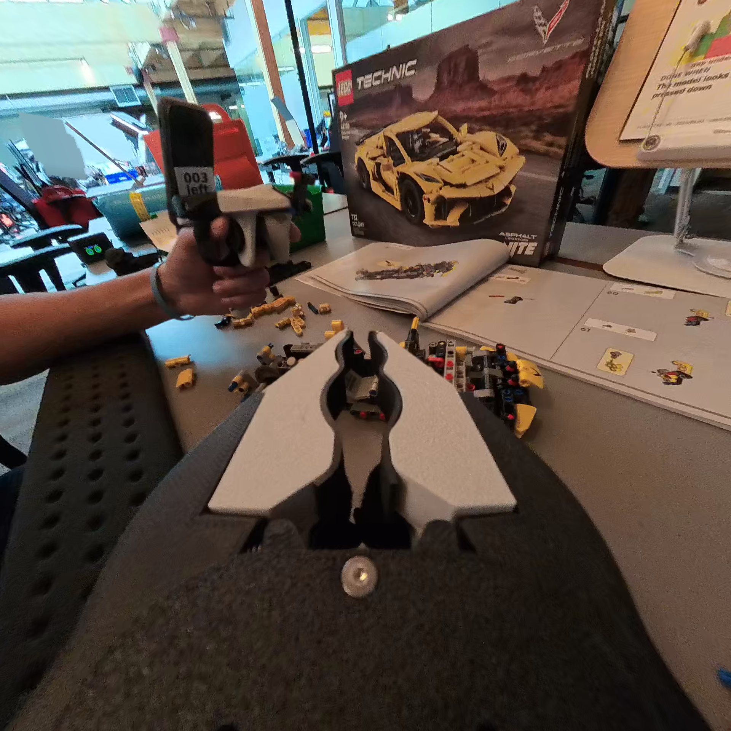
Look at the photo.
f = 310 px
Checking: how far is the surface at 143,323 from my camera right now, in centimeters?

36.2 centimeters.

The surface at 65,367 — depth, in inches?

The surface at 65,367 sits about 13.2 inches away.

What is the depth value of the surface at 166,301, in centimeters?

About 33.9 centimeters.

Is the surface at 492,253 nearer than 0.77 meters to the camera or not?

Yes.

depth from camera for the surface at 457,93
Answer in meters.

It's about 0.386 meters away.

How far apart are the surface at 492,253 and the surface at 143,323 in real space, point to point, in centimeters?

Approximately 44.6 centimeters.

